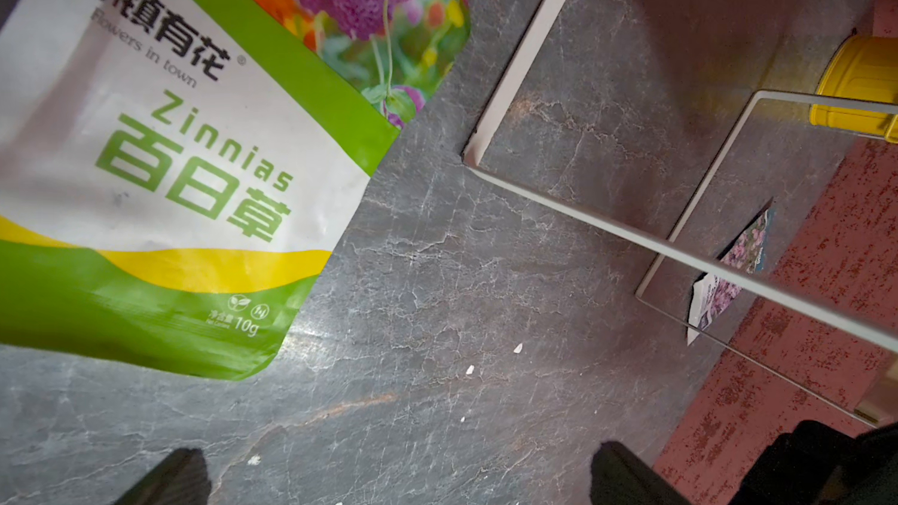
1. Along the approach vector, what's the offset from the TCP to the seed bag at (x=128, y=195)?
About 52 mm
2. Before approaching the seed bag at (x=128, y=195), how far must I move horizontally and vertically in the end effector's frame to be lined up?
Left 81 mm, then up 43 mm
